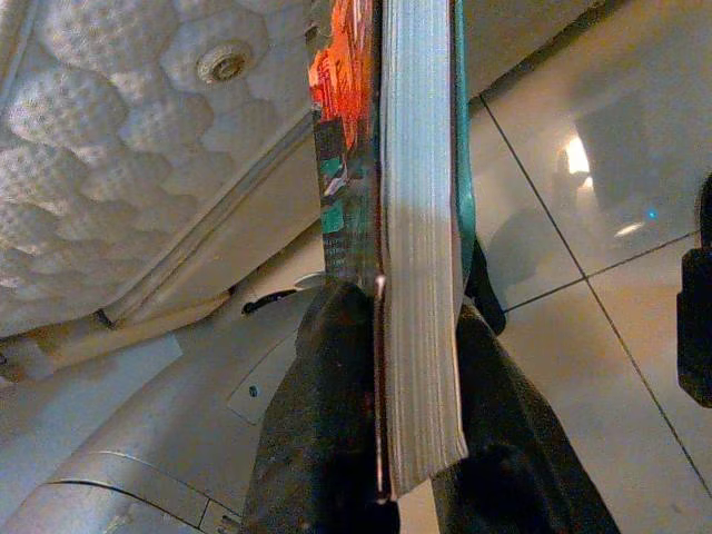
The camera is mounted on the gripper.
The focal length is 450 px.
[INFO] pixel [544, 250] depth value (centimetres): 59.4
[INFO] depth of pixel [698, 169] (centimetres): 48.6
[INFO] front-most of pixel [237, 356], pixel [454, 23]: pixel [454, 23]
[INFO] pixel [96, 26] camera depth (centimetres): 22.2
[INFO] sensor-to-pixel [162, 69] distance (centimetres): 26.3
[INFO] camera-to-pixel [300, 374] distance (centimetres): 6.8
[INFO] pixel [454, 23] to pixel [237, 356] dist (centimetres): 20.4
